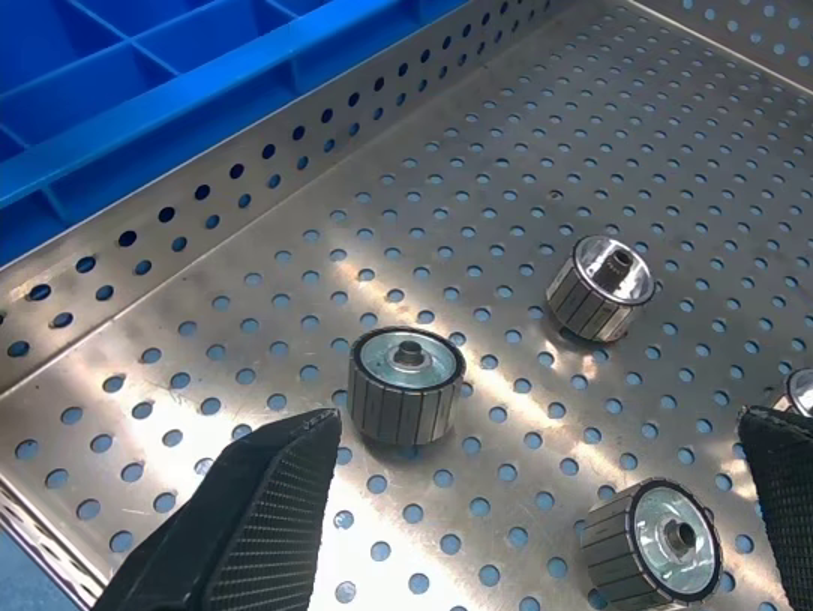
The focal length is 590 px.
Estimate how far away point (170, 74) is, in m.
0.232
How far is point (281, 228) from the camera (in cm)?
25.2
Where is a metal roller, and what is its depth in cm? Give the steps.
Pixel: (405, 368)
Opposite edges: (350, 386), (459, 386)
Size in pixels = 459 - 350 = 109 px
Actual size ≈ 3.5 cm
Depth = focal length * actual size / size in pixels = 590 * 3.5 / 109 = 18.9 cm
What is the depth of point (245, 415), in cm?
20.9
